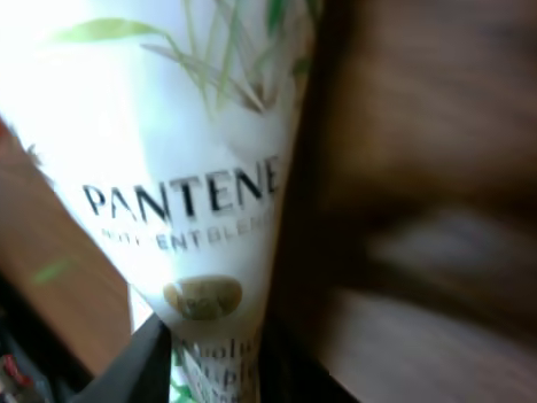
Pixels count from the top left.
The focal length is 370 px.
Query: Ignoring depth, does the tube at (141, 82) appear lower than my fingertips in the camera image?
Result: No.
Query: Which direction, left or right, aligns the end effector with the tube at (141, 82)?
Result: Pretty sure it's left.
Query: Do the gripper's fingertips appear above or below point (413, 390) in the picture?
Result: In the picture, the gripper's fingertips are above point (413, 390).
